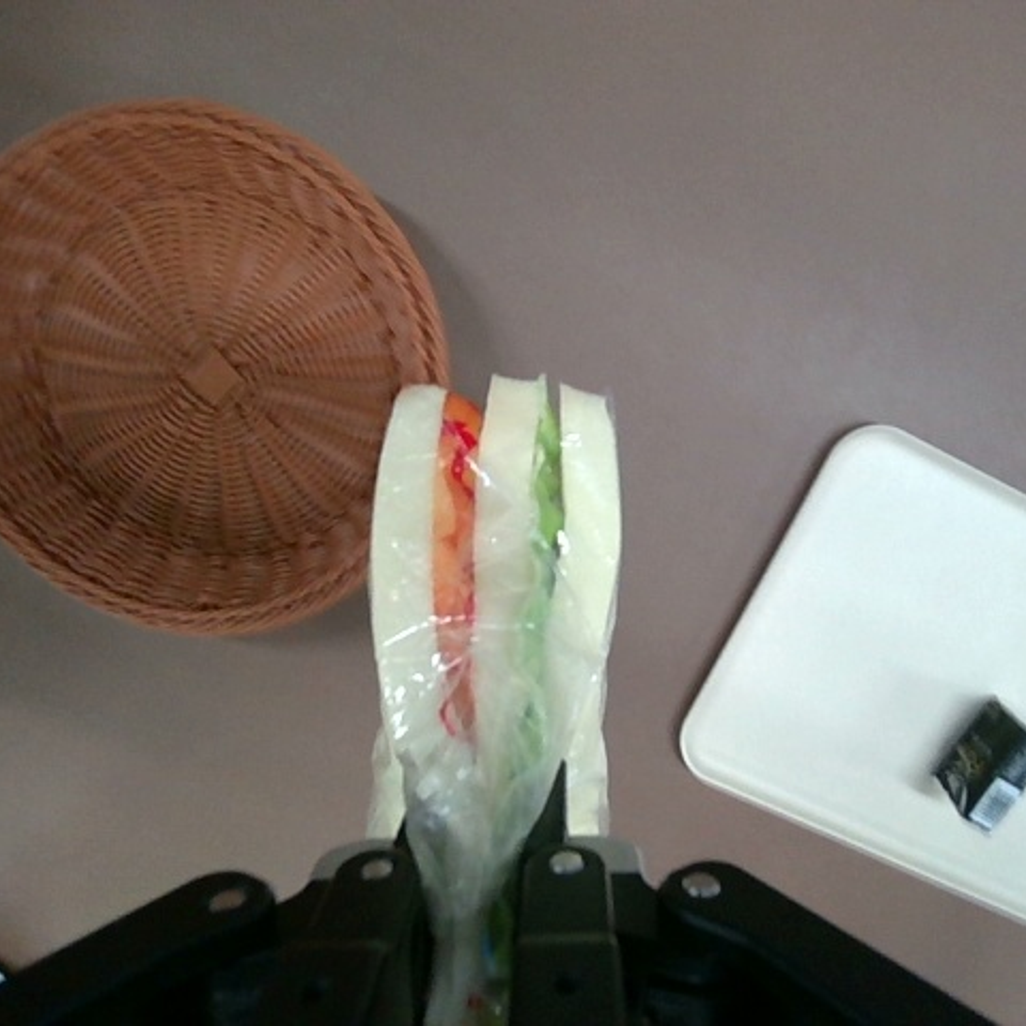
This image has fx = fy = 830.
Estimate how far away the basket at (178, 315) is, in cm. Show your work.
Real span: about 29.1 cm
Edges: (75, 595), (268, 122)
Span in the image = sqrt((268 - 75)^2 + (595 - 122)^2) = 511 px
Distance = focal length * real span / span in the image = 830 * 29.1 / 511 = 47.3 cm
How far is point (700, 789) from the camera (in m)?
0.578
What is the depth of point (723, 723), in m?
0.568
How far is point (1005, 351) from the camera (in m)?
0.522
